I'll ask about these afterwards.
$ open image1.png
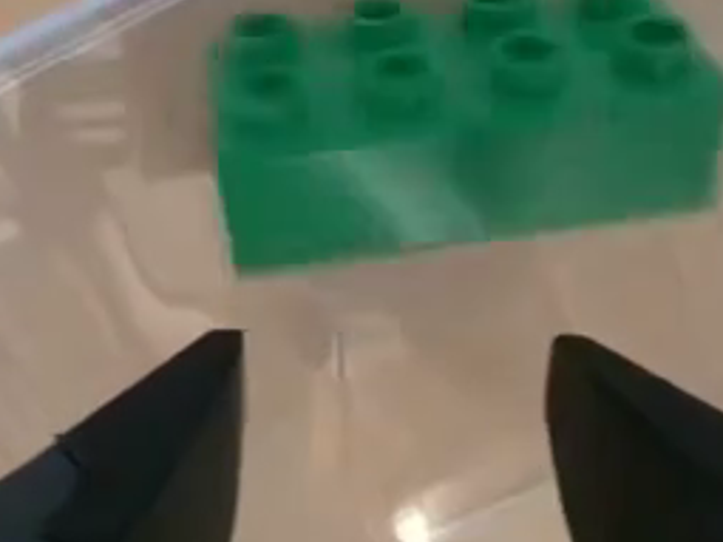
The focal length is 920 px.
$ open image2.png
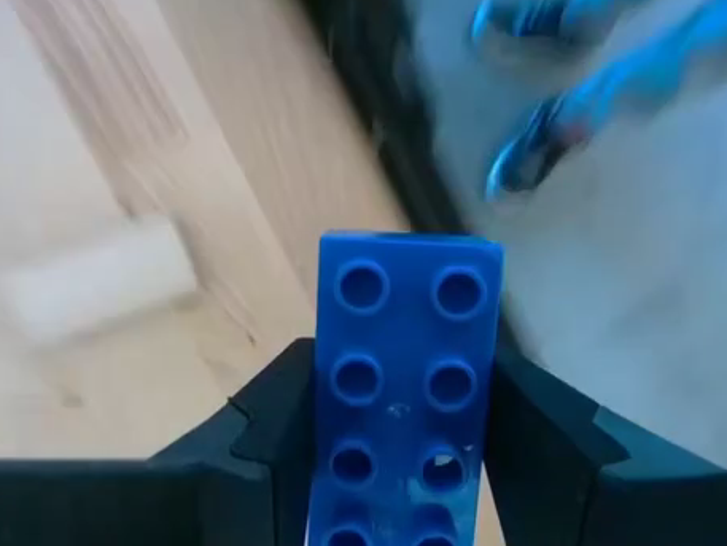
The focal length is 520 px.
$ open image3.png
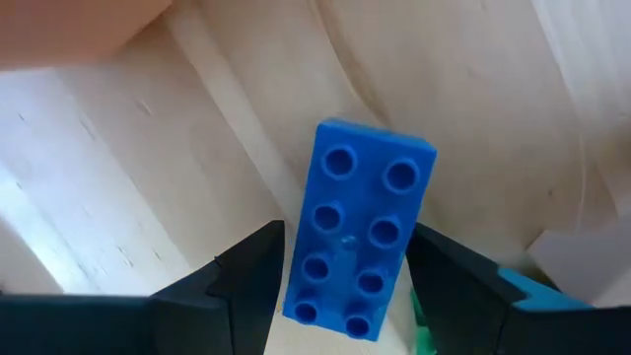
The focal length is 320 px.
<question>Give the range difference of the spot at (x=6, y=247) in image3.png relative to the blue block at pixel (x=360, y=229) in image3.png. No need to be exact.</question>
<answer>~61 mm.</answer>
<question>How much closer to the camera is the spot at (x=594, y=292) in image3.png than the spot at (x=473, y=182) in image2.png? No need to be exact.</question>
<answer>144 mm.</answer>
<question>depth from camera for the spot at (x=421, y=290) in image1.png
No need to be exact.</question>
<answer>~172 mm.</answer>
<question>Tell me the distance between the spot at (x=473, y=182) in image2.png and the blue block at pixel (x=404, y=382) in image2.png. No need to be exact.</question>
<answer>~176 mm.</answer>
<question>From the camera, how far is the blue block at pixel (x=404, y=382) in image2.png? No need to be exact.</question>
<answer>~87 mm.</answer>
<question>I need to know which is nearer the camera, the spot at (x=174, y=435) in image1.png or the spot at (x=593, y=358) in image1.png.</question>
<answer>The spot at (x=174, y=435) in image1.png.</answer>
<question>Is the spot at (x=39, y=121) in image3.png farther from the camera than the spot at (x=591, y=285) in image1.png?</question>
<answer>Nope.</answer>
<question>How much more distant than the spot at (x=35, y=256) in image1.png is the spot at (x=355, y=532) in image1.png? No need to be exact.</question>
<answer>~25 mm.</answer>
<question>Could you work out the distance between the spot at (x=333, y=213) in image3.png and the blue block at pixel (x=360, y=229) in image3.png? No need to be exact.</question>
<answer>~8 mm.</answer>
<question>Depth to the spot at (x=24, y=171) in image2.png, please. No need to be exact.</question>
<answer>~203 mm.</answer>
